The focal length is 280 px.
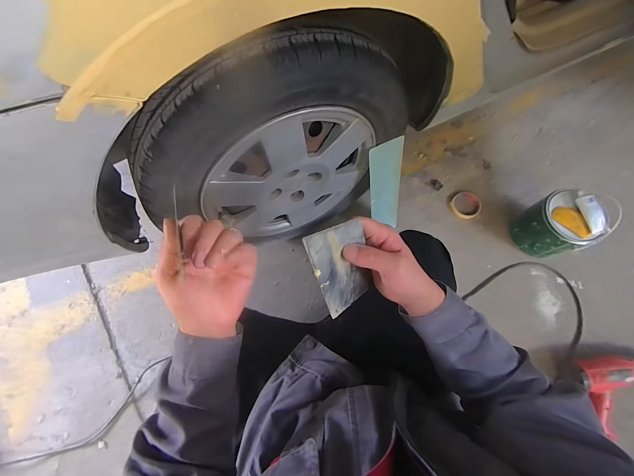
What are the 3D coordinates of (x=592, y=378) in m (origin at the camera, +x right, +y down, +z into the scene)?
(0.719, 0.365, 0.736)

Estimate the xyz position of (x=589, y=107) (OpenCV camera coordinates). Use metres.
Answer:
(0.994, -0.475, 1.030)

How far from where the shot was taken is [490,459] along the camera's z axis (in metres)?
0.259

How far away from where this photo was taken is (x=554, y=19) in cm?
65.6

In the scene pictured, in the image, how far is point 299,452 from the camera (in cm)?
28.2

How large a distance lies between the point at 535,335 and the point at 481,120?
74.8cm

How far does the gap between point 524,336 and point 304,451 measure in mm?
820

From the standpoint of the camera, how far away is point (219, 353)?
12.55 inches

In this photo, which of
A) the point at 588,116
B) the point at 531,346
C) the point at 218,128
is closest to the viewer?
the point at 218,128

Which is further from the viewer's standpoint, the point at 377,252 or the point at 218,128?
the point at 218,128

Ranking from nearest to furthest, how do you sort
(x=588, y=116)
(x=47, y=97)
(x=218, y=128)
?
(x=47, y=97), (x=218, y=128), (x=588, y=116)

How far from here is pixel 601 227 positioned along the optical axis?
732mm

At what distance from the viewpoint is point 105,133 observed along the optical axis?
1.008 feet

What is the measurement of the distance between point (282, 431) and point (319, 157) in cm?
49.1

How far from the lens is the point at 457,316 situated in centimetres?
34.5

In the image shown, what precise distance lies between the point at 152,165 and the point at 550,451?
1.942 ft

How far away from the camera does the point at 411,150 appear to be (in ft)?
3.308

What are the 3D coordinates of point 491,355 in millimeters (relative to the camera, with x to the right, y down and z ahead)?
(212, 143, 343)

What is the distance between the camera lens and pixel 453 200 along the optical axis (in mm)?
946

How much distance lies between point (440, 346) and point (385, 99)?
42.4 centimetres

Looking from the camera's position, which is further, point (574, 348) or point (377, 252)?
point (574, 348)

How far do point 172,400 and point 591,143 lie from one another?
1507mm

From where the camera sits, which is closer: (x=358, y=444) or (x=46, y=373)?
(x=358, y=444)
